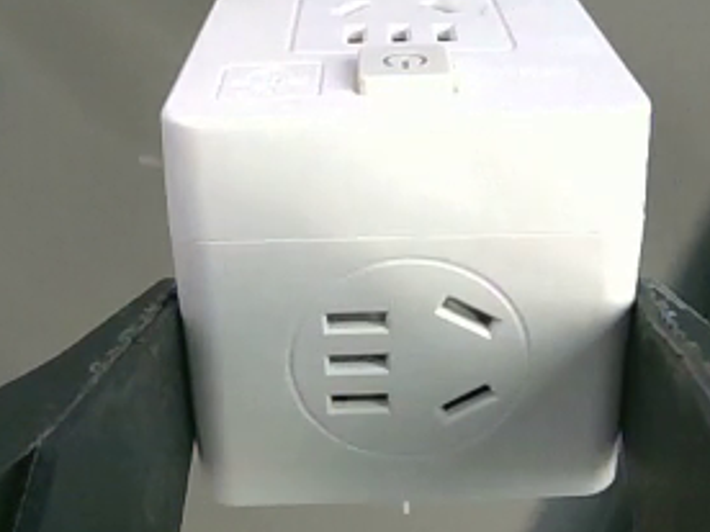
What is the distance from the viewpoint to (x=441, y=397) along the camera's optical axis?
130mm

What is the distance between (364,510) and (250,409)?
24.2cm

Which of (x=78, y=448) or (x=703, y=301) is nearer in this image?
(x=78, y=448)

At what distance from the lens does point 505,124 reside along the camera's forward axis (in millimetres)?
113

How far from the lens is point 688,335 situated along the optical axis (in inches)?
4.58

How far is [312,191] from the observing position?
11.7cm

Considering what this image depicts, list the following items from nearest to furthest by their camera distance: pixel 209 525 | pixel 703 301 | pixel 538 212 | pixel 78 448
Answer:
pixel 78 448, pixel 538 212, pixel 209 525, pixel 703 301

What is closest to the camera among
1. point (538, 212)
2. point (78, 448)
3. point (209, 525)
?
point (78, 448)

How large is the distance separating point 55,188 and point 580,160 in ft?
0.86

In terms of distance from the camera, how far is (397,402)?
13.1cm

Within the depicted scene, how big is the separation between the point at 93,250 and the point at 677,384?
0.27 m

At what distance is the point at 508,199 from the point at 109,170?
0.841ft

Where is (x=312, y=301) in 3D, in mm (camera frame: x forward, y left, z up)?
(124, 5, -4)

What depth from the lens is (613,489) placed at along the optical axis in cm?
40.3

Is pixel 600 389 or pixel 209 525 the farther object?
pixel 209 525

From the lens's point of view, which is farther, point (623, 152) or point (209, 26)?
point (209, 26)

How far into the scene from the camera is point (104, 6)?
360 mm

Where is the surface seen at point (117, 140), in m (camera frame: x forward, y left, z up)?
(0.353, 0.083, 0.045)

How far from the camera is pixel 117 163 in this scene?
13.86 inches

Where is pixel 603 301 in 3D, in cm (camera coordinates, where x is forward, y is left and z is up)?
(12.5, -3.1, -0.4)

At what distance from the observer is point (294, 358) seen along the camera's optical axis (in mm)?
128

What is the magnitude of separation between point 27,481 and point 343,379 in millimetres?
50

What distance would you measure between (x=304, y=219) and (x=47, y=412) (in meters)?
0.04
